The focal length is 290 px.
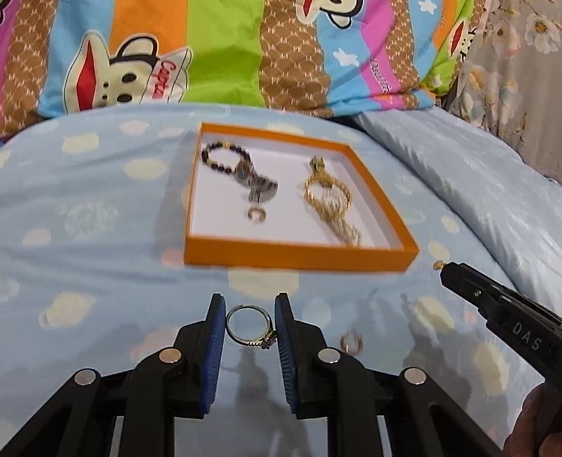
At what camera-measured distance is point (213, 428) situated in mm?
130

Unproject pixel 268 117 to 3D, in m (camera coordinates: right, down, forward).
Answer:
(-0.018, -0.189, 0.465)

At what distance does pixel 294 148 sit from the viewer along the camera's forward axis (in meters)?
0.38

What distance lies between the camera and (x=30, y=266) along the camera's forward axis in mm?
158

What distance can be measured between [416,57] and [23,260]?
0.98 m

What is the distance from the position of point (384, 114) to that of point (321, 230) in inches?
17.06

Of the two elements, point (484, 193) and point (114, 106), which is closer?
point (114, 106)

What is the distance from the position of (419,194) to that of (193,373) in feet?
1.42

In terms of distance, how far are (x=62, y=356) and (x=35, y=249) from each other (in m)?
0.10

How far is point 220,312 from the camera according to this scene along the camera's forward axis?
0.10 metres

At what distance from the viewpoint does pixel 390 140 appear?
0.50 metres

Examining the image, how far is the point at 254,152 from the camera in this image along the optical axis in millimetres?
362

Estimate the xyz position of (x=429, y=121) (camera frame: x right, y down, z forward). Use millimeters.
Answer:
(430, -299, 694)

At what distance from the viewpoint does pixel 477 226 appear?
1.208 feet

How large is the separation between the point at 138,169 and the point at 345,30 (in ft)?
1.90

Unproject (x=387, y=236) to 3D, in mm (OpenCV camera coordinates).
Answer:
(116, 9, 297)

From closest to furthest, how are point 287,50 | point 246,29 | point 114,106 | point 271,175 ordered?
1. point 271,175
2. point 114,106
3. point 246,29
4. point 287,50

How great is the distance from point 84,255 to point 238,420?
6.54 inches

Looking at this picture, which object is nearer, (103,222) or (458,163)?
(103,222)

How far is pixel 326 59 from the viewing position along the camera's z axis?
526mm

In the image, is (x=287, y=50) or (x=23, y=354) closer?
(x=23, y=354)

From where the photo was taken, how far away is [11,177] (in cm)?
20.9

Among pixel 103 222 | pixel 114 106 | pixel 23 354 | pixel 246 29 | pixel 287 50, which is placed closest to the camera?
pixel 23 354
